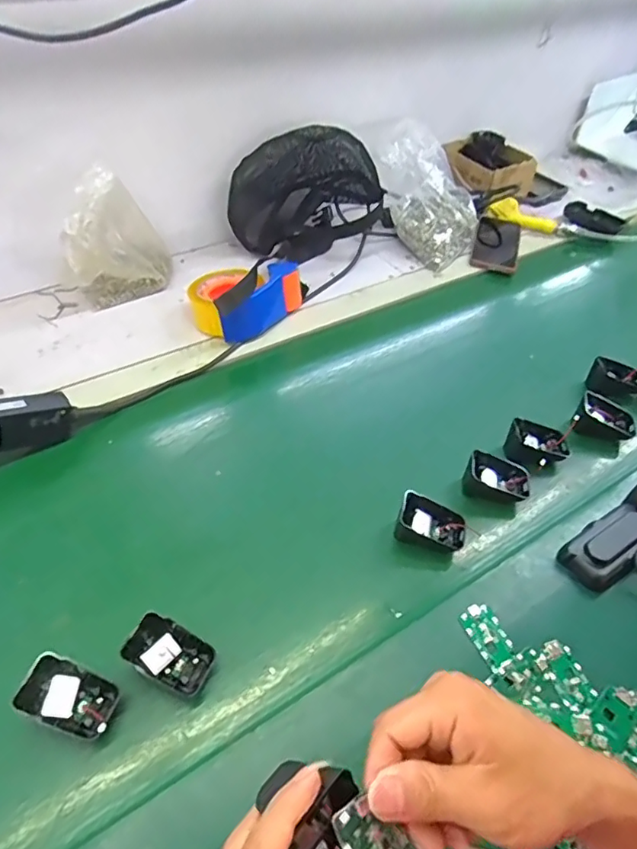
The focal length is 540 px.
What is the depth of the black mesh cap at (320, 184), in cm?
87.2
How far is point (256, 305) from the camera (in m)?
0.713
